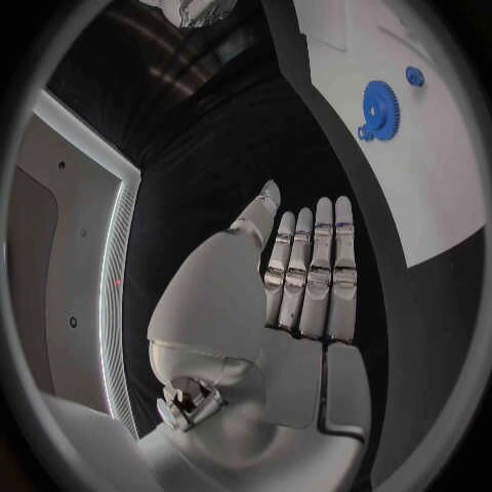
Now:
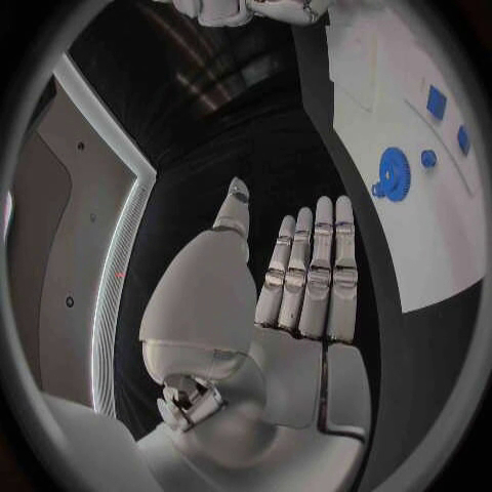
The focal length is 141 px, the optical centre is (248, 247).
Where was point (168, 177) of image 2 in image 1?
[152, 174]
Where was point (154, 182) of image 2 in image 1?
[139, 182]
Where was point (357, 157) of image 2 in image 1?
[338, 106]
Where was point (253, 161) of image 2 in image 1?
[235, 138]
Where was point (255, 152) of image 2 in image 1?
[237, 129]
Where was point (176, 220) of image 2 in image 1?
[165, 214]
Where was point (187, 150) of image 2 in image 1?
[168, 141]
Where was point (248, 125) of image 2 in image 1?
[227, 104]
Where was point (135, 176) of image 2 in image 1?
[120, 180]
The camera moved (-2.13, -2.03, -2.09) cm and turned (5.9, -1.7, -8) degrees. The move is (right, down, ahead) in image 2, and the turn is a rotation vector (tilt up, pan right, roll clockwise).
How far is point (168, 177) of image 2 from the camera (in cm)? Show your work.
Same point in image 1: (152, 174)
Lens distortion: too large to triangulate
Estimated depth: about 155.6 cm
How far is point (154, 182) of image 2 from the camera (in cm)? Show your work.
Same point in image 1: (139, 182)
Lens distortion: too large to triangulate
Estimated depth: about 180.5 cm
